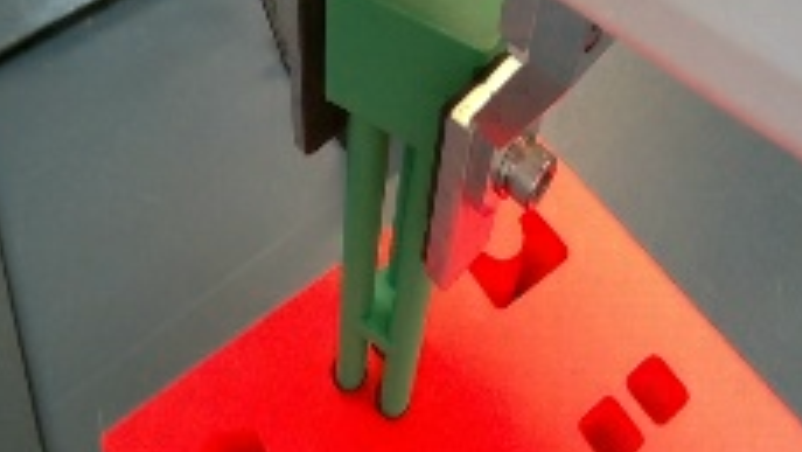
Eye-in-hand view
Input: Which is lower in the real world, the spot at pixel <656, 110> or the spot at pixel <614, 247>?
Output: spot at pixel <656, 110>
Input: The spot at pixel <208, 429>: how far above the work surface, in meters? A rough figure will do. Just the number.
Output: 0.05
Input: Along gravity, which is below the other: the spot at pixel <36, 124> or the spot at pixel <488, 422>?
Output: spot at pixel <36, 124>
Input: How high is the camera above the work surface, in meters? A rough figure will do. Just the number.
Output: 0.25
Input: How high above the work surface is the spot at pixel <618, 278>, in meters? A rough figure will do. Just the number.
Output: 0.05
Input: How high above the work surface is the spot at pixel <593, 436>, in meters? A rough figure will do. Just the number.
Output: 0.03
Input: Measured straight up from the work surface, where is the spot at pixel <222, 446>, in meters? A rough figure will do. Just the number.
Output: 0.04
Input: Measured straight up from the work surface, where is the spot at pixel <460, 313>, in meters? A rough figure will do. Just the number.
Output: 0.05
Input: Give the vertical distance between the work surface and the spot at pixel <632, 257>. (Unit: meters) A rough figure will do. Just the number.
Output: 0.05
